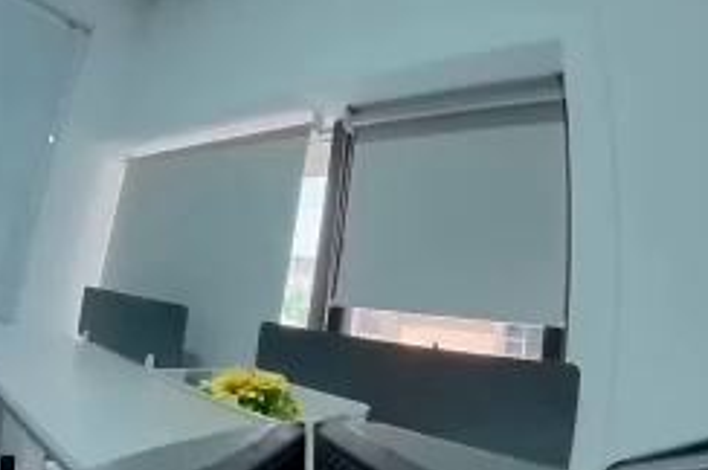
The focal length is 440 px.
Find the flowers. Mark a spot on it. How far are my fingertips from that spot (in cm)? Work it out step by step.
Where the fingertips would meet: pixel (333, 414), depth ≈ 11.0 cm
Flowers: pixel (250, 396), depth ≈ 73.4 cm
Forward = object depth - fingertip depth = 73.4 - 11.0 = 62.4 cm
Right of the fingertips ≈ -9.9 cm
Down from the fingertips ≈ 26.9 cm
Total distance = sqrt(forward^2 + right^2 + down^2) = sqrt(62.4^2 + (-9.9)^2 + 26.9^2) = 68.7 cm
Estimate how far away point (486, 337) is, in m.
1.157
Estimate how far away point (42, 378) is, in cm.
102.8
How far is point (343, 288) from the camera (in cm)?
135.5
